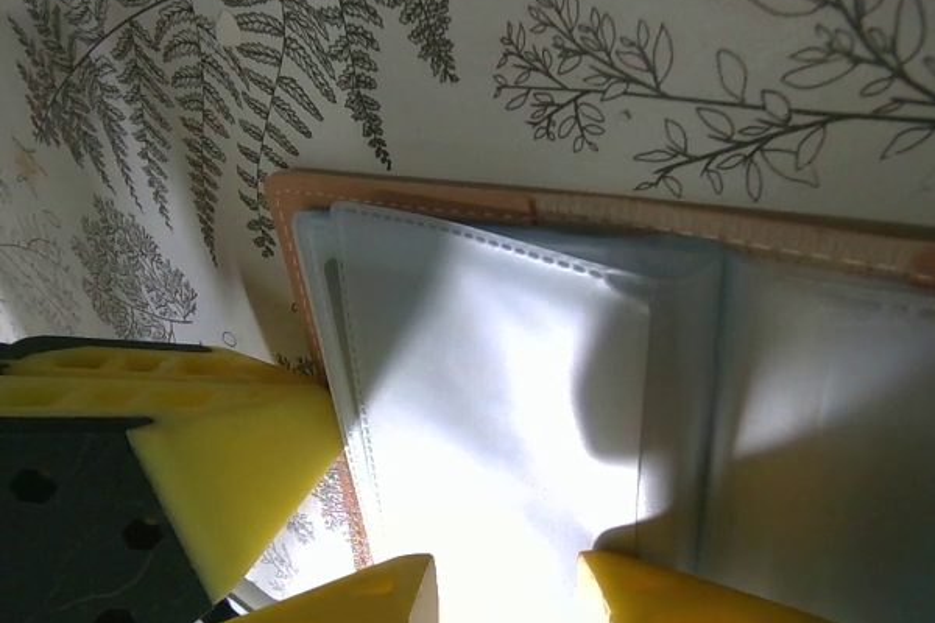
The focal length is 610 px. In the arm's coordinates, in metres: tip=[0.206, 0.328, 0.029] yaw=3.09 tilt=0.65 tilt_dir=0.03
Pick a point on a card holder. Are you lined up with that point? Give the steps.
Card holder: at (655, 214)
Going straight down, the gripper lands at: (550, 538)
Error right in the picture ≈ 0.010 m
Error up in the picture ≈ 0.055 m
Picture right, in the arm's axes = (cos(yaw), sin(yaw)) = (cos(3.09), sin(3.09)) = (-0.999, 0.052)
Picture up, in the arm's axes = (-sin(yaw), cos(yaw)) = (-0.052, -0.999)
Move = error right · picture right + error up · picture up = 0.010 · (-0.999, 0.052) + 0.055 · (-0.052, -0.999) = (-0.013, -0.054) m
New position = tip + move = (0.206, 0.328) + (-0.013, -0.054) = (0.193, 0.274) m
Distance to move = √((-0.013)² + (-0.054)²) = 0.056 m
Lined up (within 0.02 m)? 0.056 ≥ 0.02, so no
